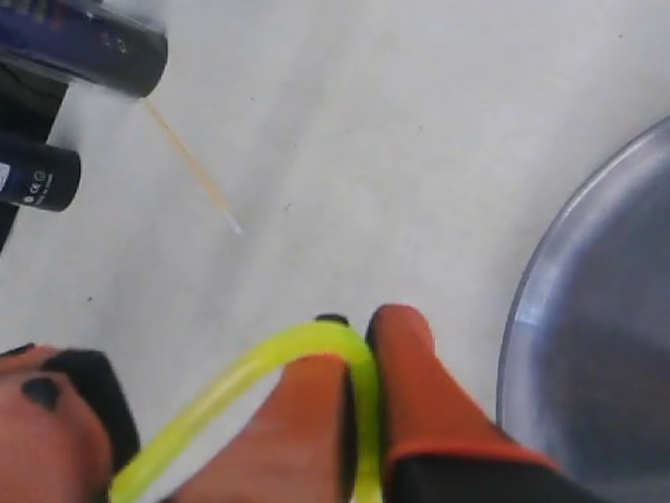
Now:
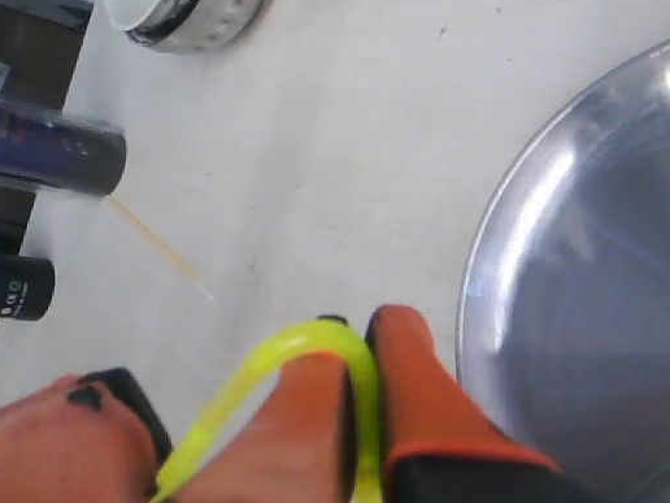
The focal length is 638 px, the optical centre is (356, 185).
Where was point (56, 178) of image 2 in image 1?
[91, 72]
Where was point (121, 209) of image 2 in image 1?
[155, 117]
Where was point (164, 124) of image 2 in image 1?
[210, 33]
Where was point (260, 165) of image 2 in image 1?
[307, 99]
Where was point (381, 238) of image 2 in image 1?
[429, 207]
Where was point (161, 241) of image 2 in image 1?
[192, 158]
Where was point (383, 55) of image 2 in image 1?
[465, 1]
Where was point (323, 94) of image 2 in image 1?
[389, 33]
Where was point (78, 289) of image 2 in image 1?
[102, 190]
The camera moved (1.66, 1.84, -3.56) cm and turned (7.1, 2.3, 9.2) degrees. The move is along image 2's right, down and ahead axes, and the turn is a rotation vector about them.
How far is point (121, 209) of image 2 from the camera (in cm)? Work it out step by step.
Match in image 1: (155, 117)
Lens distortion: small
Corrected for the turn = (155, 117) rotated by (-7.1, -2.3, -9.2) degrees = (125, 231)
Parallax in y = 231 - 209 = 22 px
Pixels from centre = 231 - 185 = 46 px
Depth = (focal length * move down - pixels from centre * move ahead) / parallax = (638 * 1.84 - 46 * (-3.56)) / 22 = (1173.92 - (-163.76)) / 22 = 1337.68 / 22 = 60.8 cm
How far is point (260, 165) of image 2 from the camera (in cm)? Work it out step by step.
Match in image 1: (307, 99)
Lens distortion: small
Corrected for the turn = (307, 99) rotated by (-7.1, -2.3, -9.2) degrees = (275, 189)
Parallax in y = 189 - 165 = 24 px
Pixels from centre = 189 - 185 = 4 px
Depth = (focal length * move down - pixels from centre * move ahead) / parallax = (638 * 1.84 - 4 * (-3.56)) / 24 = (1173.92 - (-14.24)) / 24 = 1188.16 / 24 = 49.5 cm
